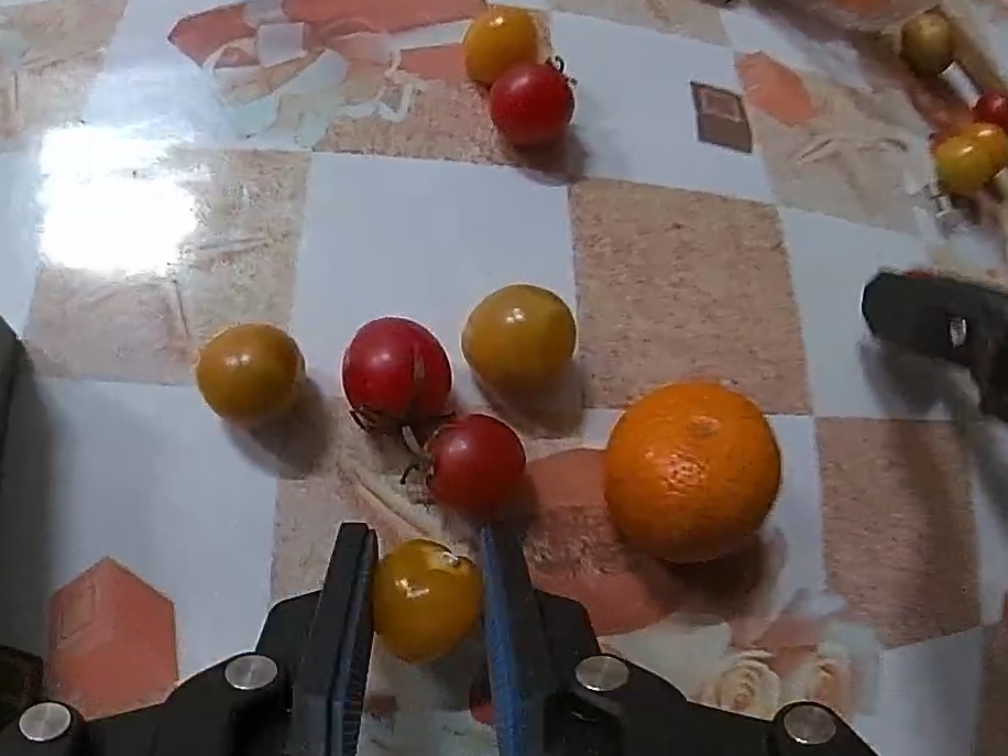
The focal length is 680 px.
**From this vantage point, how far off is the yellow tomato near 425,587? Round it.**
11 centimeters

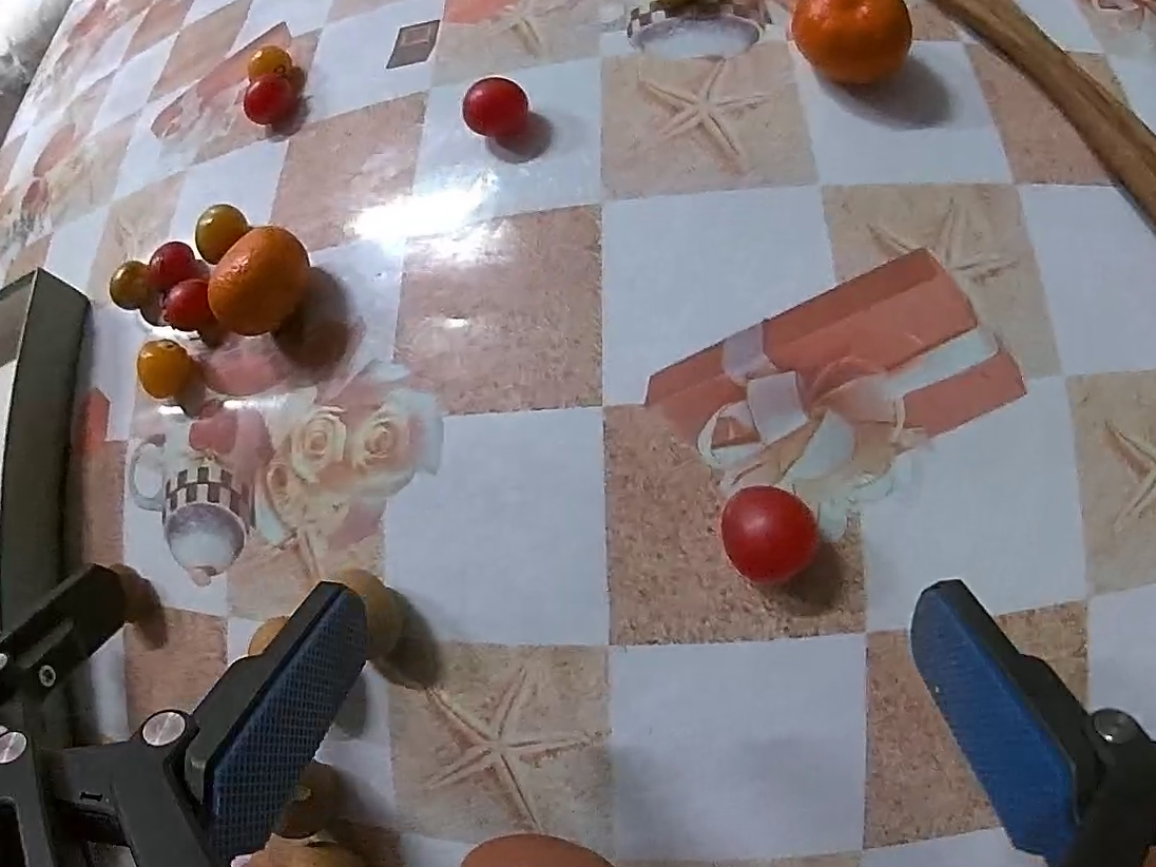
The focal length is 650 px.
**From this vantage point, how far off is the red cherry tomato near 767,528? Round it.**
14 centimeters

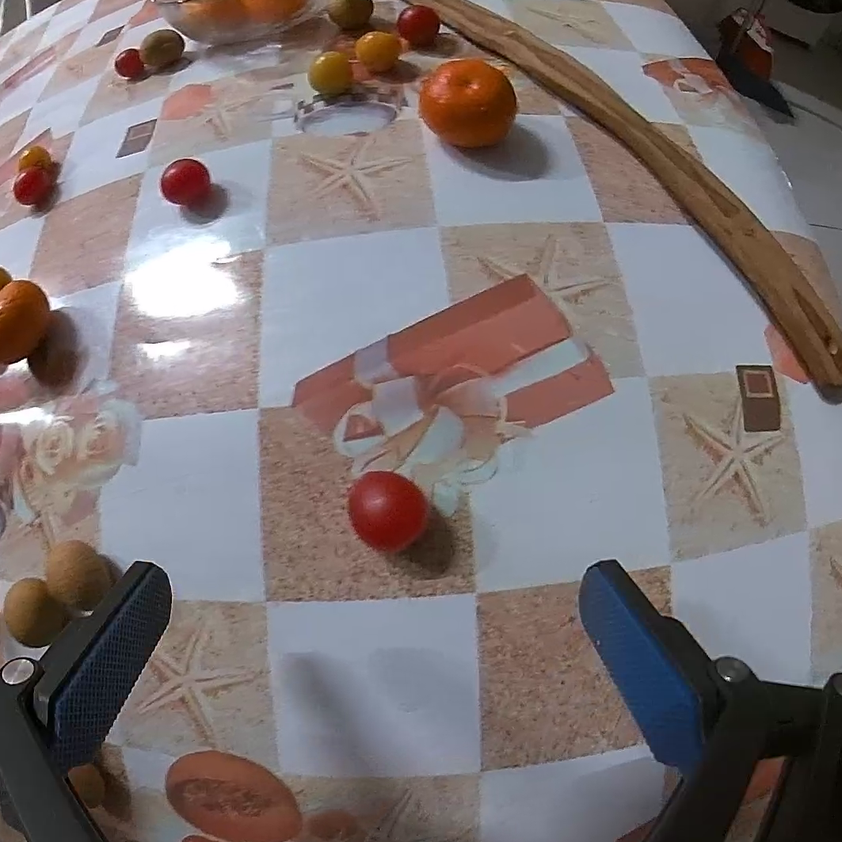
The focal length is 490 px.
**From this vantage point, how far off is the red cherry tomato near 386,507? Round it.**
13 centimeters

